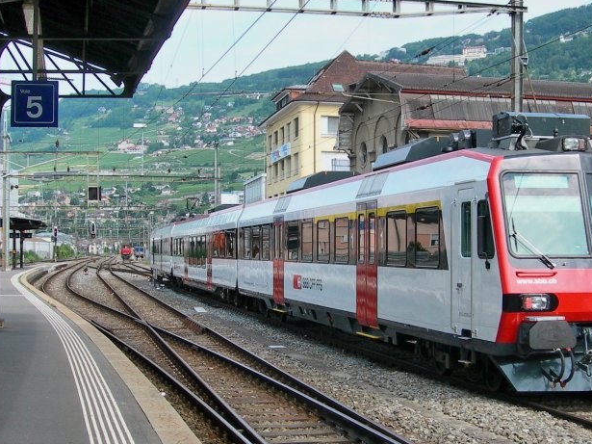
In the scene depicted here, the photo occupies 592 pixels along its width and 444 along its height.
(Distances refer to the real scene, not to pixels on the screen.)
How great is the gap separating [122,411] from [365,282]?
572cm

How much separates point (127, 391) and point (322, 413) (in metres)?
2.54

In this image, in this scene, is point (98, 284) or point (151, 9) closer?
point (151, 9)

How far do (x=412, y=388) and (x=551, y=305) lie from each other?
8.26 ft

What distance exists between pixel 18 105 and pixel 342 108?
29.4 m

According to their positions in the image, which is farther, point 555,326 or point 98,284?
point 98,284

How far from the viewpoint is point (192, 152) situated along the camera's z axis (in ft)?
208

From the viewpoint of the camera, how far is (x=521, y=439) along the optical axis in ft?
27.2

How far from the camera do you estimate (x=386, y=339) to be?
13.7 meters

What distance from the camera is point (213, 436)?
8972mm

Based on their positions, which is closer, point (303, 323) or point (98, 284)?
point (303, 323)

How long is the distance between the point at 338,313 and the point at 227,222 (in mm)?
11206

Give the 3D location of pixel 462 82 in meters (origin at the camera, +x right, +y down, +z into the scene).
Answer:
(7.82, -6.55, 41.52)

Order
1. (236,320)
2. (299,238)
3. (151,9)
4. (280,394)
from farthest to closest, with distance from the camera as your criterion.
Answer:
(236,320), (299,238), (151,9), (280,394)

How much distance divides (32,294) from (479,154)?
2362 centimetres

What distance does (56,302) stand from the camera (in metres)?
27.2

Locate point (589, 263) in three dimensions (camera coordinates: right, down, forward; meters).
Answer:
(3.29, 0.46, 9.81)

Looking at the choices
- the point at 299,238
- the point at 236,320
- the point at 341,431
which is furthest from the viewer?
the point at 236,320

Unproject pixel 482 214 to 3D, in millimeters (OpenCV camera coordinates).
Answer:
(2132, -89, 10056)

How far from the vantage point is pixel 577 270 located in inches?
384

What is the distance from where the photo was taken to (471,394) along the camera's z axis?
35.5 feet

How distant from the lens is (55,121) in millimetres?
15968

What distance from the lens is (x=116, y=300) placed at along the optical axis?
31.1 meters
